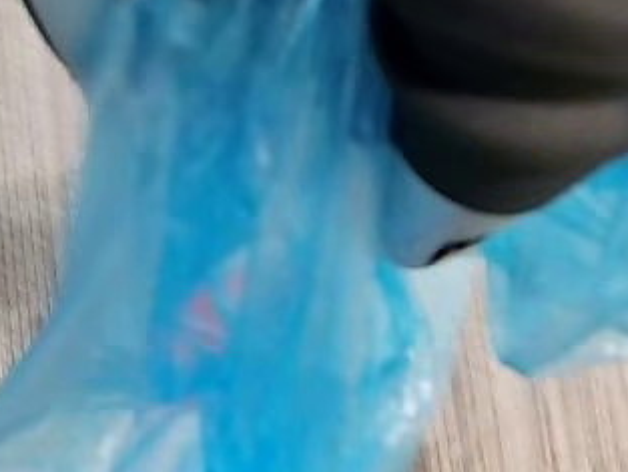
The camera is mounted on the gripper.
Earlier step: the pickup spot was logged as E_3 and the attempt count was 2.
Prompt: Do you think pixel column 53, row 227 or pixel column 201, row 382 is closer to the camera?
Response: pixel column 201, row 382

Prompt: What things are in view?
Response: Blue plastic, gripper fingers, wood-look surface

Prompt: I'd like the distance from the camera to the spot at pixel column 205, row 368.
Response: 4.6 in

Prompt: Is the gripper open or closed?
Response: Open

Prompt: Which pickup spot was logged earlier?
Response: E_3

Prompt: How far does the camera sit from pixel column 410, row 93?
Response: 2.5 in

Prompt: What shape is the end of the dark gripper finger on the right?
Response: Rounded and tapered

